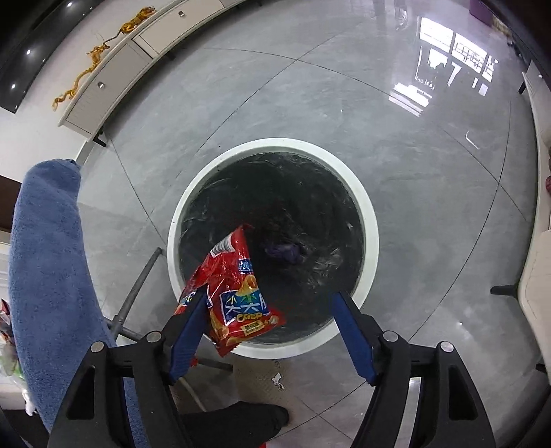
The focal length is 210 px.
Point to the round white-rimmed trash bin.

(370, 224)

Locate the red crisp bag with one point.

(238, 293)

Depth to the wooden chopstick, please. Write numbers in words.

not in the image

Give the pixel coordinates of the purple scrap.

(284, 252)

